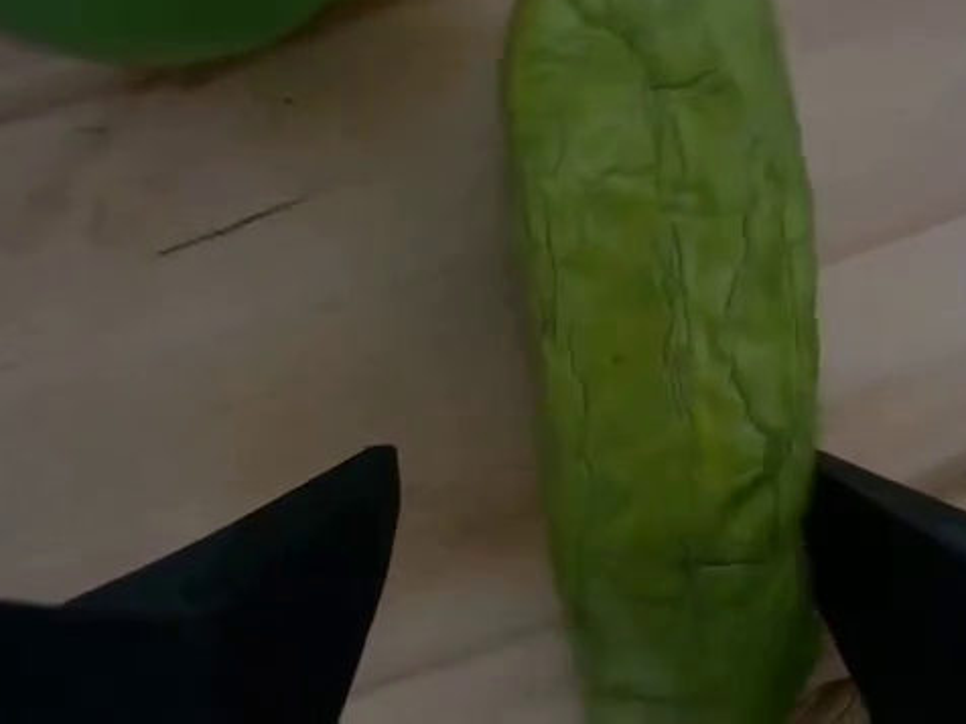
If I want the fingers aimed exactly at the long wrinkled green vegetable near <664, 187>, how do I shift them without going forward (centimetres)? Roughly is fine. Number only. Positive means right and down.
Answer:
(0, -5)
